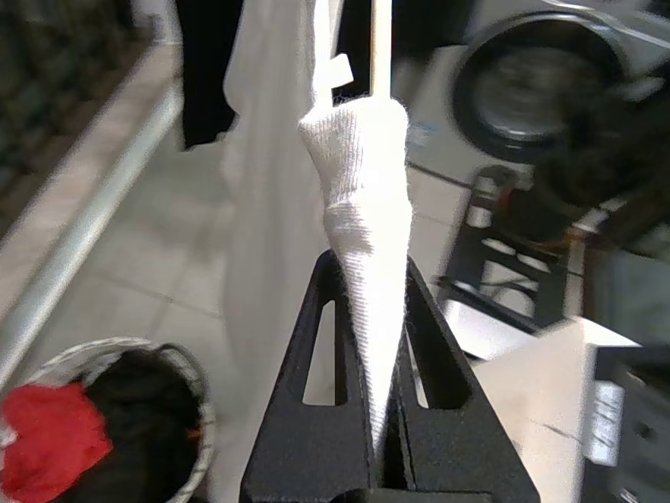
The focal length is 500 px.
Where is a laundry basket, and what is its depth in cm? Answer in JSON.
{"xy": [83, 362], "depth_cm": 95.9}
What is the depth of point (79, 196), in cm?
115.7
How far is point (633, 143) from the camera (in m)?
0.427
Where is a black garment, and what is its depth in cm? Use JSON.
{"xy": [205, 96], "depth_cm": 81.6}
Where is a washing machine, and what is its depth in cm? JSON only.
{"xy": [549, 48], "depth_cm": 123.4}
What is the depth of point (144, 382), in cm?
94.7
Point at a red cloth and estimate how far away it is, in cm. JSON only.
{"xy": [53, 416], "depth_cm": 85.2}
